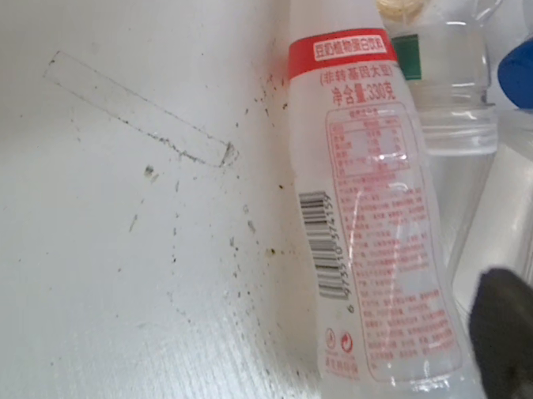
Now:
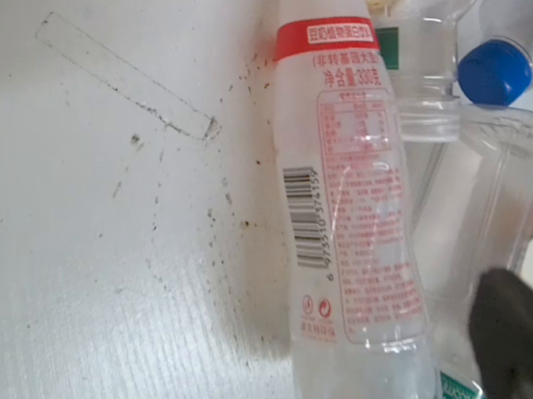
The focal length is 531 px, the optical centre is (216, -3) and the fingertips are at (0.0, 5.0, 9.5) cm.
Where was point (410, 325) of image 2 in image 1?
[441, 361]
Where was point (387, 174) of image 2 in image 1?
[407, 194]
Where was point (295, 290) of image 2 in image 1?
[320, 322]
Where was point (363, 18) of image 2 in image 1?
[374, 29]
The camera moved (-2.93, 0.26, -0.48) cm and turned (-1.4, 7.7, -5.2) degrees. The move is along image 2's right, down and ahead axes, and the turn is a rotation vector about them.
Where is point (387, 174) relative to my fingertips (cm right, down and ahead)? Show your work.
Match in image 1: (407, 194)
Lens distortion: small
With the camera's turn undone = (407, 194) rotated by (1.4, -7.7, 5.2) degrees = (312, 185)
Shift in x = 312 - 387 = -75 px
Pixels from centre = 312 - 216 = 96 px
Depth = (focal length * move right - pixels from centre * move ahead) / shift = (531 * (-2.93) - 96 * (-0.48)) / (-75) = (-1555.83 - (-46.08)) / (-75) = -1509.75 / (-75) = 20.1 cm
Right of the camera ≈ 6.5 cm
Down from the camera ≈ 6.3 cm
Offset = (right, down, depth) - fingertips = (6.5, 6.3, 20.1) - (0.0, 5.0, 9.5) = (6.5, 1.3, 10.6) cm
Between the fingers? no
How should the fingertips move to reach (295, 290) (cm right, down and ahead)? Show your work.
Match in image 1: (320, 322)
Lens distortion: small
With the camera's turn undone = (320, 322) rotated by (1.4, -7.7, 5.2) degrees = (218, 305)
Shift in x = 218 - 295 = -77 px
Pixels from centre = 218 - 216 = 2 px
Depth = (focal length * move right - pixels from centre * move ahead) / shift = (531 * (-2.93) - 2 * (-0.48)) / (-77) = (-1555.83 - (-0.96)) / (-77) = -1554.87 / (-77) = 20.2 cm
Right of the camera ≈ 3.1 cm
Down from the camera ≈ 10.4 cm
Offset = (right, down, depth) - fingertips = (3.1, 10.4, 20.2) - (0.0, 5.0, 9.5) = (3.1, 5.4, 10.7) cm
Between the fingers? no
